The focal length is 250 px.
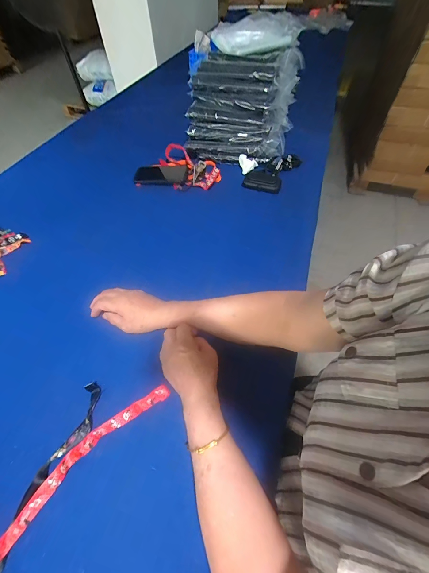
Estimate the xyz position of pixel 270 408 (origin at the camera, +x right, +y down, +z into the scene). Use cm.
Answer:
(9.3, 20.4, 42.7)

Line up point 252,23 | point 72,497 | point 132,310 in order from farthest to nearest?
1. point 252,23
2. point 132,310
3. point 72,497

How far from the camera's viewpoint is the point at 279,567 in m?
0.262

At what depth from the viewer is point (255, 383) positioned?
442 mm

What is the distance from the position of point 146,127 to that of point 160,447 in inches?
36.31

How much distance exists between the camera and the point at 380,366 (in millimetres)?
236

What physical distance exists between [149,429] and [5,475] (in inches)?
8.41

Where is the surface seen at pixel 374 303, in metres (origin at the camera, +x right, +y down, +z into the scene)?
(0.171, 0.019, 0.272)

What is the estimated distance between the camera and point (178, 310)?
0.473 meters

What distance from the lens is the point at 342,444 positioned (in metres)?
0.240

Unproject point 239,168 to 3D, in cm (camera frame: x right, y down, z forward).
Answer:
(8.4, -39.5, 85.3)

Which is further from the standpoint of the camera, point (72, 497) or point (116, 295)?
point (116, 295)

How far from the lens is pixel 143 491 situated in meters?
0.354

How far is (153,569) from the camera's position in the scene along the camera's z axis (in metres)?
0.310

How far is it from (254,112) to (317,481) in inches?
35.48

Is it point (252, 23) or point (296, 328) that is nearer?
point (296, 328)

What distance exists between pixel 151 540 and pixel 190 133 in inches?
38.62

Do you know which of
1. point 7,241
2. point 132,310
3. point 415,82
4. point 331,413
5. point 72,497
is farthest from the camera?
point 415,82

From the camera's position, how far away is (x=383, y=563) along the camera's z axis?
0.546 feet

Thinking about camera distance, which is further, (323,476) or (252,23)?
(252,23)

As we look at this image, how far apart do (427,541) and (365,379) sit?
4.28 inches

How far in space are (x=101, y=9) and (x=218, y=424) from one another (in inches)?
110.22

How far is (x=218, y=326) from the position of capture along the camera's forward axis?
1.482ft
